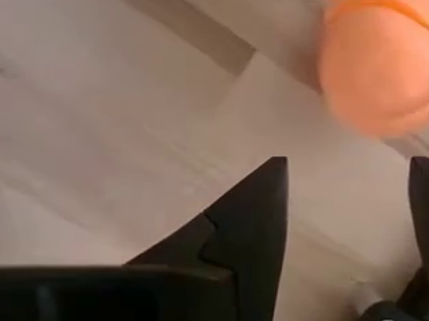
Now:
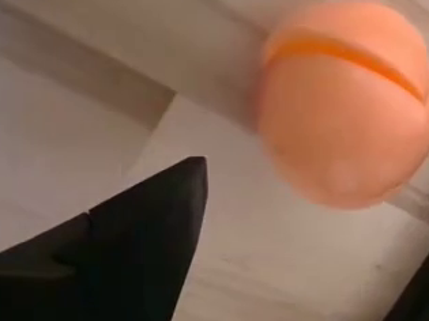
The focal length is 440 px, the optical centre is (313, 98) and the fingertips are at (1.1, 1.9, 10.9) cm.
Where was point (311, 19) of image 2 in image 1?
out of view
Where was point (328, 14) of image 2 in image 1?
out of view
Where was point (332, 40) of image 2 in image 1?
out of view
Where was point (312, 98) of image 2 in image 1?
[361, 34]
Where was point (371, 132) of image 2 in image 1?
[404, 60]
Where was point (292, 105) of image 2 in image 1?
[345, 41]
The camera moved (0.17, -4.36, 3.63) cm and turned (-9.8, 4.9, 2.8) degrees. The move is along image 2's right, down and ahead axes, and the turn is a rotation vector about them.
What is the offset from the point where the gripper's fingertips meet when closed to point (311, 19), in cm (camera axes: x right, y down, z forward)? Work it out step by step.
Same point in image 1: out of view, so can't triangulate
Depth by eye ≈ 10.0 cm
Right of the camera = (x - centre x) * depth / focal length = (311 - 313) * 10.0 / 440 = 0.0 cm
Down from the camera = (y - centre y) * depth / focal length = (19 - 98) * 10.0 / 440 = -1.8 cm
Offset = (right, down, depth) - fingertips = (0.0, -1.8, 10.0) - (1.1, 1.9, 10.9) = (-1.1, -3.7, -0.9) cm
Would the fingertips close on that exact spot? no
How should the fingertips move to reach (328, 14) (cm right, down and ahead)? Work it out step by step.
Same point in image 1: out of view, so can't triangulate
Depth by eye ≈ 10.1 cm
Right of the camera = (x - centre x) * depth / focal length = (328 - 313) * 10.1 / 440 = 0.3 cm
Down from the camera = (y - centre y) * depth / focal length = (14 - 98) * 10.1 / 440 = -1.9 cm
Offset = (right, down, depth) - fingertips = (0.3, -1.9, 10.1) - (1.1, 1.9, 10.9) = (-0.8, -3.8, -0.8) cm
Would the fingertips close on that exact spot? no
